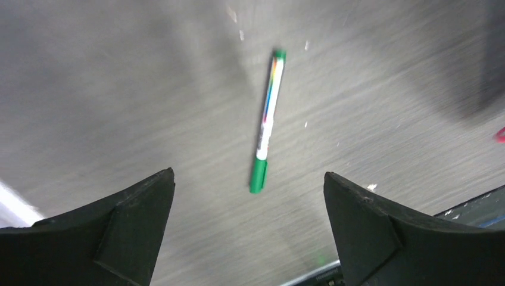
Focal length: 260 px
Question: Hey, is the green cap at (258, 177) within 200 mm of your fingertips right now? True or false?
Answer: True.

